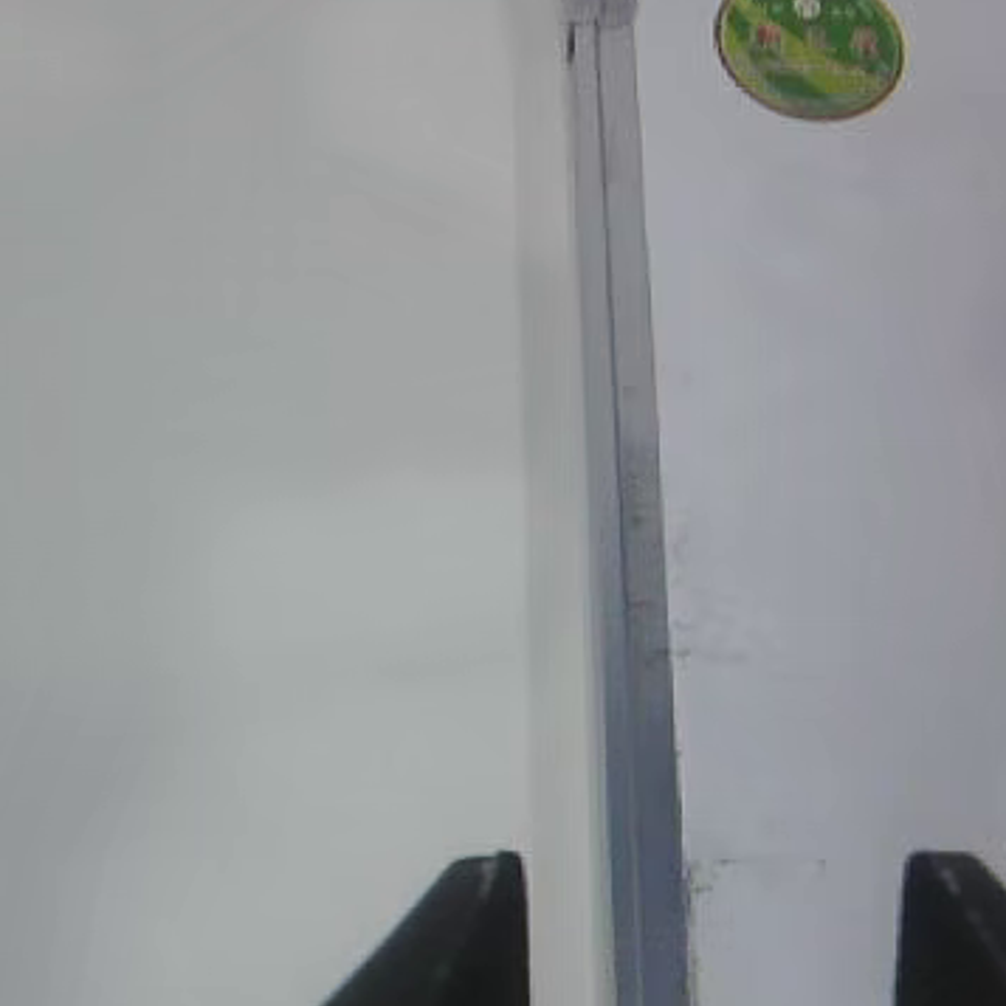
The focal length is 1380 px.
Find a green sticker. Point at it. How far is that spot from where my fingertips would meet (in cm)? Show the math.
Where the fingertips would meet: pixel (717, 952), depth ≈ 12.0 cm
Green sticker: pixel (807, 40), depth ≈ 39.1 cm
Forward = object depth - fingertip depth = 39.1 - 12.0 = 27.1 cm
Right of the fingertips ≈ 3.0 cm
Down from the fingertips ≈ -18.5 cm
Total distance = √(forward² + right² + down²) = √(27.1² + 3.0² + (-18.5)²) = 32.9 cm
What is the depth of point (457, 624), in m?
0.330
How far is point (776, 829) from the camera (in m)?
0.315
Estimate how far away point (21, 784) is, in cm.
30.4
